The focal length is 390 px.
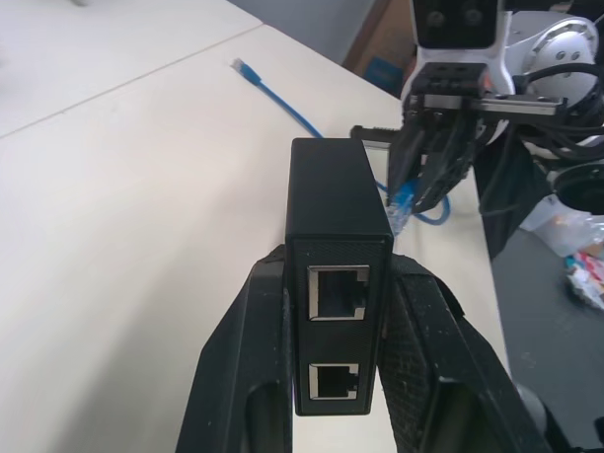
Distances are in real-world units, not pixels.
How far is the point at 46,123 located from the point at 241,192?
0.139 meters

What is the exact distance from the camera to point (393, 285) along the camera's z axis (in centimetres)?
7.7

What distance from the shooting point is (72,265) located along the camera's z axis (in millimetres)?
201

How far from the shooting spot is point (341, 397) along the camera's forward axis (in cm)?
9.1

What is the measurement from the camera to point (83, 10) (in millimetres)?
390

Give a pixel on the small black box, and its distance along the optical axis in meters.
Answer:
(337, 266), 0.076 meters

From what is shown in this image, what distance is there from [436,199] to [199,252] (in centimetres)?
14.5

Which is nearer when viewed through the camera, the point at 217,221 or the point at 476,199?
the point at 217,221

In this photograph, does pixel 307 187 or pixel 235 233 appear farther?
pixel 235 233

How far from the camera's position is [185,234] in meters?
0.248

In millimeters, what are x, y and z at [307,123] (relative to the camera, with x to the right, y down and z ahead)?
(6, -110, 418)

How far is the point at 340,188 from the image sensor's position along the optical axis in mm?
90

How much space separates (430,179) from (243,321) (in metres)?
0.160

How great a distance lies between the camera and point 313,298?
0.079 metres

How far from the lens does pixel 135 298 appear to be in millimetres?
205

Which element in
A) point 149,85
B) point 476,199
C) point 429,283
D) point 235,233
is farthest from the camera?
point 476,199

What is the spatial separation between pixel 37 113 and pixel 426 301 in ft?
0.962

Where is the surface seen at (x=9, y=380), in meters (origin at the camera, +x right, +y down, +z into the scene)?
(-0.120, 0.064, 0.157)
